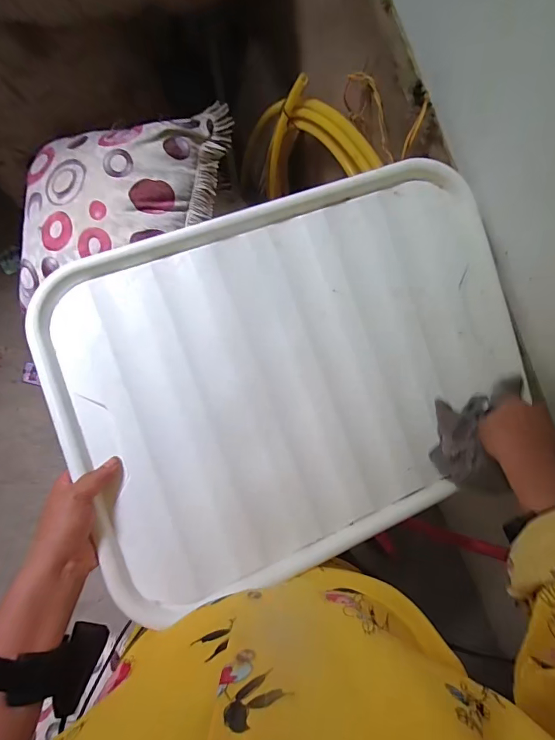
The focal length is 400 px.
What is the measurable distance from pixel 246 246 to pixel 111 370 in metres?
0.208

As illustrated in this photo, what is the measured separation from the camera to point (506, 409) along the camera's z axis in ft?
1.413

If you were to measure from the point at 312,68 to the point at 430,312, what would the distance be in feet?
1.660

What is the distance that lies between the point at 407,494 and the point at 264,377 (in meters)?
0.224

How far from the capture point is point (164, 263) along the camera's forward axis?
0.477 m

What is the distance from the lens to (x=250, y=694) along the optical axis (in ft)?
0.708

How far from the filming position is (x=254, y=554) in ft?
1.387

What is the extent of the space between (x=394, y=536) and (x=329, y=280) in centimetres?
85.6

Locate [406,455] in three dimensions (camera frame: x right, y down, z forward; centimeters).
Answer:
(16.1, 10.6, 48.4)

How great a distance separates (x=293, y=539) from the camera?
0.434m

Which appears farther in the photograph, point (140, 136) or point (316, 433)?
point (140, 136)

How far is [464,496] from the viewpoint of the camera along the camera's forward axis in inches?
45.69

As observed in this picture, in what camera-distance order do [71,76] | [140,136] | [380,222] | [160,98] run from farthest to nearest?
[160,98] > [71,76] > [140,136] > [380,222]

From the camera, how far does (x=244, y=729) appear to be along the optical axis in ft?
0.636

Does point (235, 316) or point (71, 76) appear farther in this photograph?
point (71, 76)

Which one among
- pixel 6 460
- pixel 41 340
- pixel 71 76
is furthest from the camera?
pixel 6 460

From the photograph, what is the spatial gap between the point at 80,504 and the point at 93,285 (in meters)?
0.238

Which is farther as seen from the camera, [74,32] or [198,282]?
[74,32]

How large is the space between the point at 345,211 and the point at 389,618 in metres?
0.435

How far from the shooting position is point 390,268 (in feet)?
1.667

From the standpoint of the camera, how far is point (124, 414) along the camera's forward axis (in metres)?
0.444

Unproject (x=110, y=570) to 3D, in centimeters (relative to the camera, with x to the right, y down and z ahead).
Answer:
(-16.1, 19.4, 38.5)

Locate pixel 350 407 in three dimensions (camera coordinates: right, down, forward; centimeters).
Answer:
(9.0, 4.7, 48.6)
